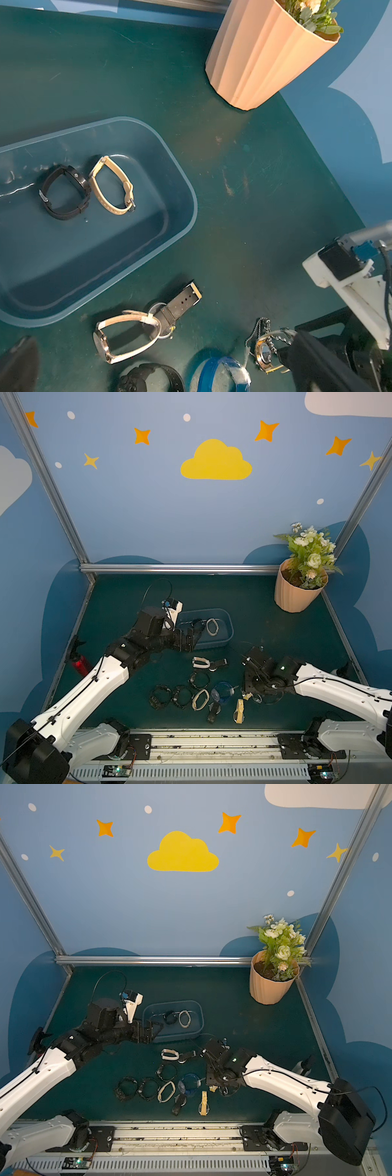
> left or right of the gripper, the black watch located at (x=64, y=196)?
left
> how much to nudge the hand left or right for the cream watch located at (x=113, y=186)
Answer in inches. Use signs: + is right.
-2.8
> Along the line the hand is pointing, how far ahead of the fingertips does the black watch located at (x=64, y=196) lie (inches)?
8.1
